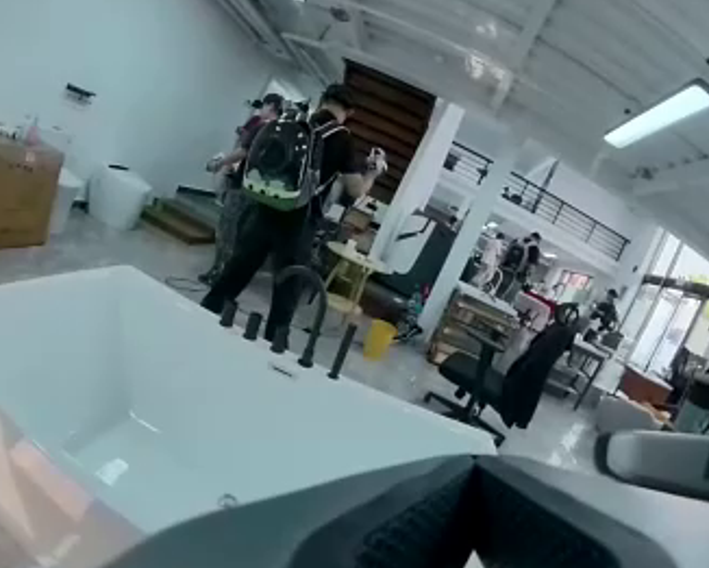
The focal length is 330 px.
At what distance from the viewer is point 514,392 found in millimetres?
1510

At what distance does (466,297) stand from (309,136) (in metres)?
1.997

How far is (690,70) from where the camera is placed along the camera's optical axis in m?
1.049

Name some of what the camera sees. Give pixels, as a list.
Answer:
- stopper (225, 501)

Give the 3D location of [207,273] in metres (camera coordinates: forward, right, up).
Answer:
(2.873, -1.243, 0.093)

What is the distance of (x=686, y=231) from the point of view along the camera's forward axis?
2.457 meters

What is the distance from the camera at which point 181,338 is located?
1.059m

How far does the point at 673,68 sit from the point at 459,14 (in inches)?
62.16

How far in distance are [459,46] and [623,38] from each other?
1.283 meters

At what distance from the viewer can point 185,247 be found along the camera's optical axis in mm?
3255

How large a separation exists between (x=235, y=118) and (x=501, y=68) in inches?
135.19

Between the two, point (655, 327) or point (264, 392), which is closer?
point (264, 392)

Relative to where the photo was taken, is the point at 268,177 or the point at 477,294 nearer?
the point at 268,177

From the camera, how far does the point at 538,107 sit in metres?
2.630

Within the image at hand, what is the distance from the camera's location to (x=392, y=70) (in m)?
3.137

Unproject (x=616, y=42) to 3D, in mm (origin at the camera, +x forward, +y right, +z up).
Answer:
(1312, 1447, 1552)

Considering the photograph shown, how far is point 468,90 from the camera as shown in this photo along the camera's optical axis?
9.584 ft

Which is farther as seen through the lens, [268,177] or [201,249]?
[201,249]
